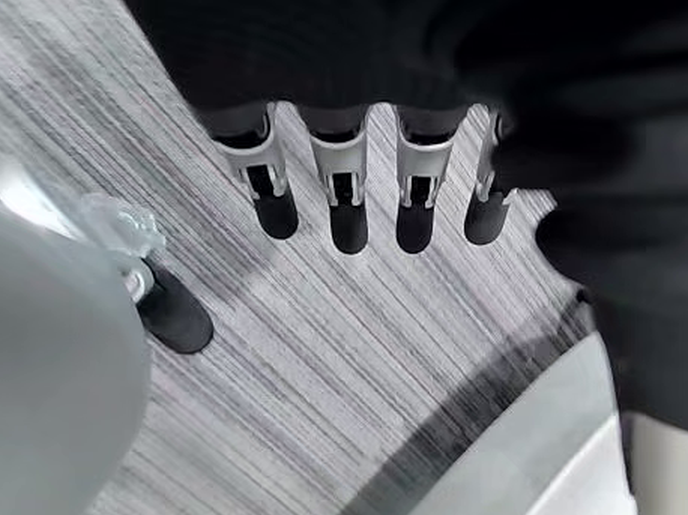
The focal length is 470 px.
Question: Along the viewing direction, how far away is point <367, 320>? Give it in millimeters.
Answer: Its depth is about 598 millimeters.

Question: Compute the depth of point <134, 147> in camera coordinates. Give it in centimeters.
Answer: About 53.1 centimeters.

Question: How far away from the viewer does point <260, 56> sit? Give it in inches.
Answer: Its depth is about 3.2 inches.

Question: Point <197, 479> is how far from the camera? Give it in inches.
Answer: I'd say 22.1 inches.

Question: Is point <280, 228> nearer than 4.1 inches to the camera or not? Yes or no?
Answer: No

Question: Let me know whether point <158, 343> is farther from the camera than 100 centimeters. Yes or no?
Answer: No

